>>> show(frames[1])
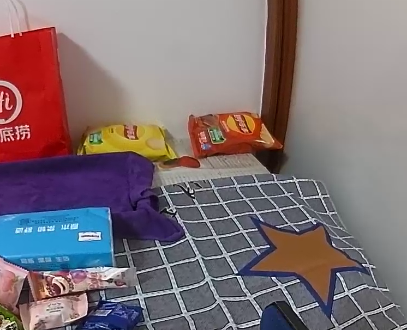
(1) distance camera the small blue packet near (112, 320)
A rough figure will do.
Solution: 0.30 metres
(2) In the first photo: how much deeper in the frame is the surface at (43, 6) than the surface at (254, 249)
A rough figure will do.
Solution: 0.11 metres
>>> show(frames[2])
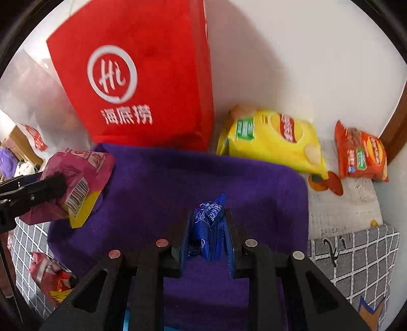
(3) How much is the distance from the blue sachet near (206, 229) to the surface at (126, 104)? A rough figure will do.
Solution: 0.18 metres
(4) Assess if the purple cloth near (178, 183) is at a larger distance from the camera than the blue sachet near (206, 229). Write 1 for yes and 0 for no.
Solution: 1
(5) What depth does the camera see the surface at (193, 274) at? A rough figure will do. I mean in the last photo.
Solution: 0.15 metres
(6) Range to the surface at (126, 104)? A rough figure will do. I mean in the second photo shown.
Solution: 0.18 metres
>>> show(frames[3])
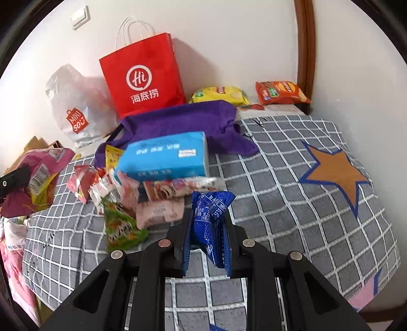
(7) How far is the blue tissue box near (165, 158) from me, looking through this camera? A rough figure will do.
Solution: 0.23 metres
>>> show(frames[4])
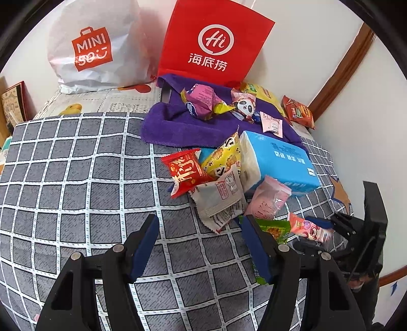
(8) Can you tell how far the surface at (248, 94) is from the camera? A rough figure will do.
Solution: 0.32 metres
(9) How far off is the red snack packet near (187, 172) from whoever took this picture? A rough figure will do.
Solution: 0.18 metres
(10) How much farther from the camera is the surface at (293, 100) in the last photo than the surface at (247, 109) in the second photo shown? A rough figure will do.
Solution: 0.27 metres
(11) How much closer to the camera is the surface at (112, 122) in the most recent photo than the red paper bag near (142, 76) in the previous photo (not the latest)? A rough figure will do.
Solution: 0.16 metres
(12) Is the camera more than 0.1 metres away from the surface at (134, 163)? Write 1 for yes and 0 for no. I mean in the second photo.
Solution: 1
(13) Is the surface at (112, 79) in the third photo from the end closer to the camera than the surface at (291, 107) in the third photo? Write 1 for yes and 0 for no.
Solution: 1
